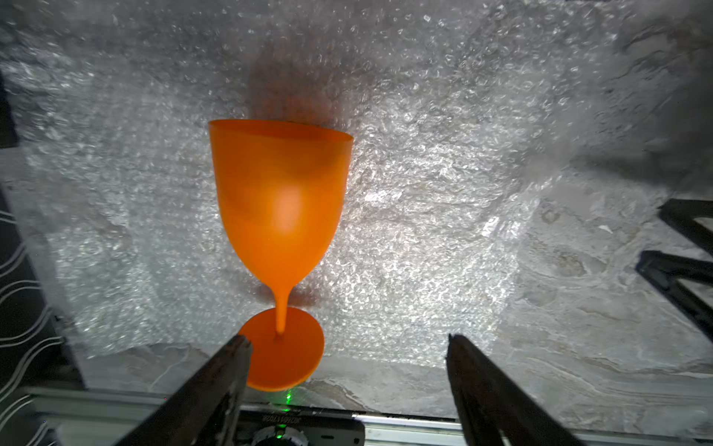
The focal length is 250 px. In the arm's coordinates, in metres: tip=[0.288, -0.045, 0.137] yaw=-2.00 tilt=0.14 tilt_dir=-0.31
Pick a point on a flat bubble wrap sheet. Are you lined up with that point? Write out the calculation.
Flat bubble wrap sheet: pixel (425, 174)
Going straight down, the gripper lands at: (354, 224)
Offset right in the image: about 0.057 m
Offset up in the image: about 0.041 m
Image right, in the arm's axes = (cos(yaw), sin(yaw)) = (cos(-2.00), sin(-2.00)) = (-0.416, -0.909)
Image up, in the arm's axes = (-sin(yaw), cos(yaw)) = (0.909, -0.416)
Move = offset right * image right + offset up * image up = 0.057 * (-0.416, -0.909) + 0.041 * (0.909, -0.416) = (0.014, -0.069) m
New position = tip + move = (0.288, -0.045) + (0.014, -0.069) = (0.302, -0.114) m
Distance to move = sqrt(0.014^2 + (-0.069)^2) = 0.070 m
Lined up (within 0.02 m)? 0.070 >= 0.02, so no
